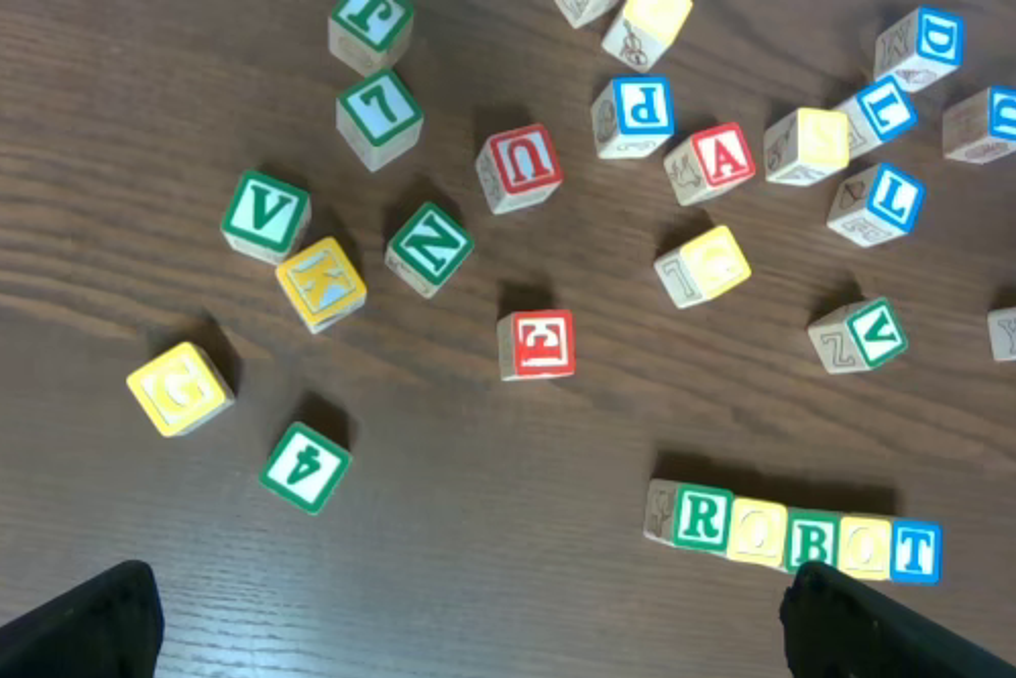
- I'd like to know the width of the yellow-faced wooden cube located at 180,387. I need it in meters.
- Somewhere near 0.032 meters.
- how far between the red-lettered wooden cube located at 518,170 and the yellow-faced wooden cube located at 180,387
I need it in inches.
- roughly 7.1 inches
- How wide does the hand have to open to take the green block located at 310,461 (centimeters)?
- About 3.0 centimeters, judging by the image.
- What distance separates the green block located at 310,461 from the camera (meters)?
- Maybe 0.285 meters.
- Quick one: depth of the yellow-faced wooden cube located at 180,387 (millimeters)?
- It's roughly 277 millimeters from the lens.
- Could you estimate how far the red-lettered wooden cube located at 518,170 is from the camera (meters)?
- Looks like 0.314 meters.
